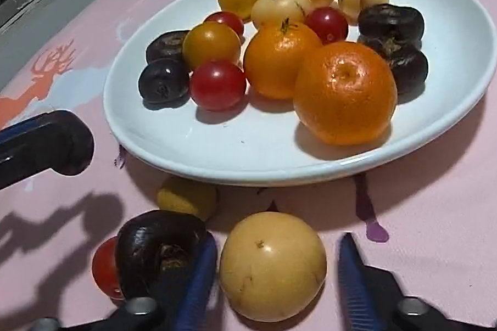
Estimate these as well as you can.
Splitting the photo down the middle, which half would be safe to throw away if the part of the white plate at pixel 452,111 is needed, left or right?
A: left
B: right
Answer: A
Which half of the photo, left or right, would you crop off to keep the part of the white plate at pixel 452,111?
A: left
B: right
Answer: A
